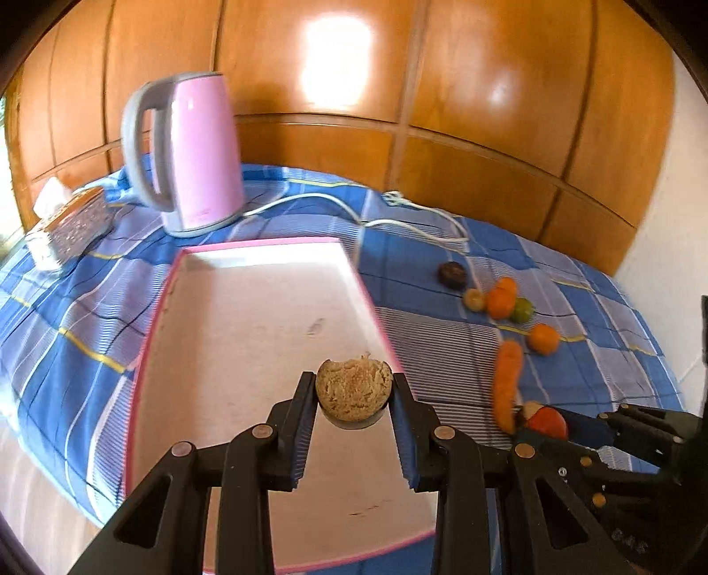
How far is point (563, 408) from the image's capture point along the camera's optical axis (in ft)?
0.652

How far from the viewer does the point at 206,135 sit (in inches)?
10.29

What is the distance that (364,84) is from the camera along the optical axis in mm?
362

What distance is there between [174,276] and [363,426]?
237 millimetres

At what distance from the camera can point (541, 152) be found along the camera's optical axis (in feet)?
1.277

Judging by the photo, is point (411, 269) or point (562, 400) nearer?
point (562, 400)

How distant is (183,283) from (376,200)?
0.354m

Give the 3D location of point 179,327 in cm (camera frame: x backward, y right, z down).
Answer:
(-20.9, -15.4, 1.7)

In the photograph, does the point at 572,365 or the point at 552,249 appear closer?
the point at 572,365

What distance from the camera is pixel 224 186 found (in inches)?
12.82

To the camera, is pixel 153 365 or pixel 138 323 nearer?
pixel 153 365

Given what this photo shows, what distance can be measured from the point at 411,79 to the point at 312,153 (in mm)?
239

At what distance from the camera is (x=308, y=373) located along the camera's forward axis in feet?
0.372

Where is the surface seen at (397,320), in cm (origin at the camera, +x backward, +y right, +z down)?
(-26.5, 4.5, 1.2)

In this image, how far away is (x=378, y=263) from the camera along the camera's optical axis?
1.106 feet

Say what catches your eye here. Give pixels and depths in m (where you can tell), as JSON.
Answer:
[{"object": "pink kettle", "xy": [199, 155], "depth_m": 0.270}, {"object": "tomato", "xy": [548, 423], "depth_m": 0.112}, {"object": "pink-rimmed white tray", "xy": [248, 310], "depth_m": 0.242}, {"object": "tissue box", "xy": [75, 221]}]

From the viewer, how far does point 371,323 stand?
0.736 ft

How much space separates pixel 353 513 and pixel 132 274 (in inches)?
13.72
